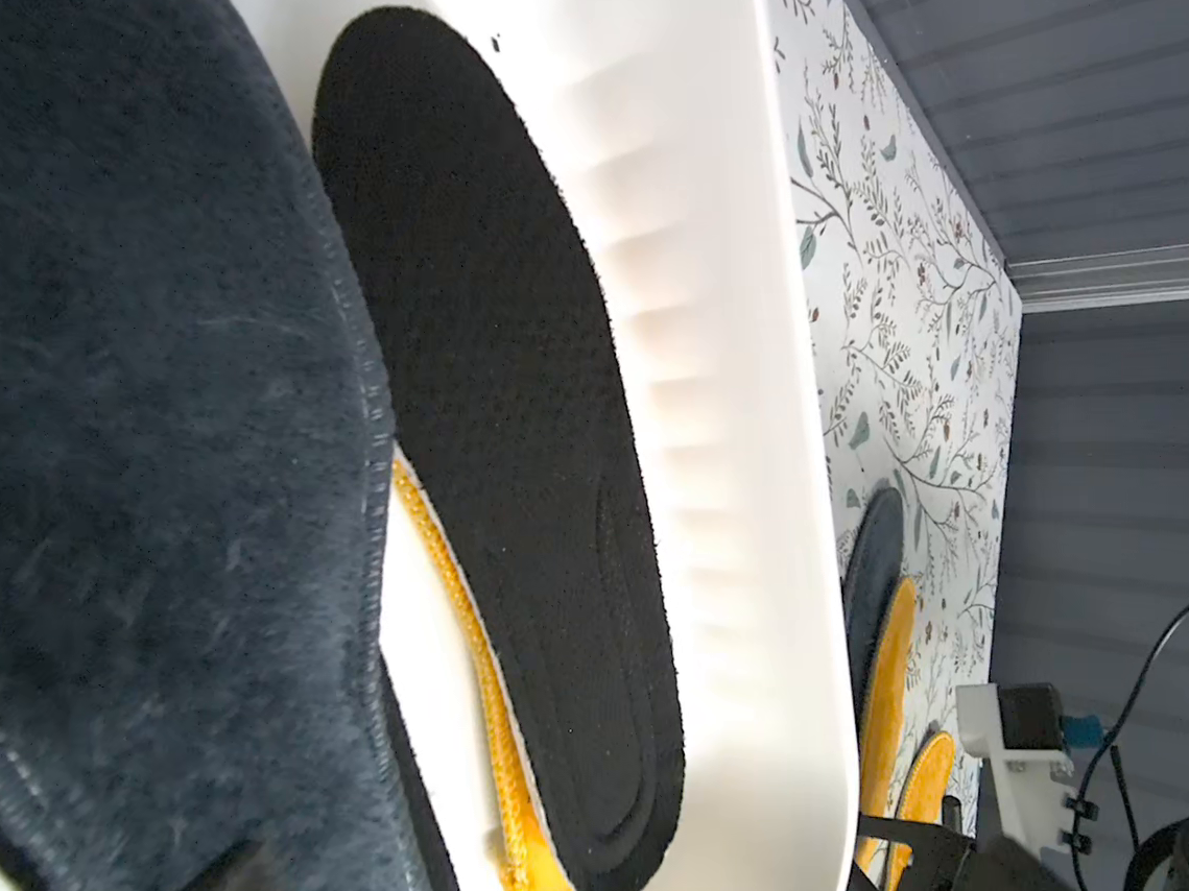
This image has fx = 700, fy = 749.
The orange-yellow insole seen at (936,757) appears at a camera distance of 551 millimeters.
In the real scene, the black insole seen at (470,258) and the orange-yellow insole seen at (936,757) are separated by 540 millimeters, point to point.
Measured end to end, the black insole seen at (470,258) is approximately 234 millimeters.
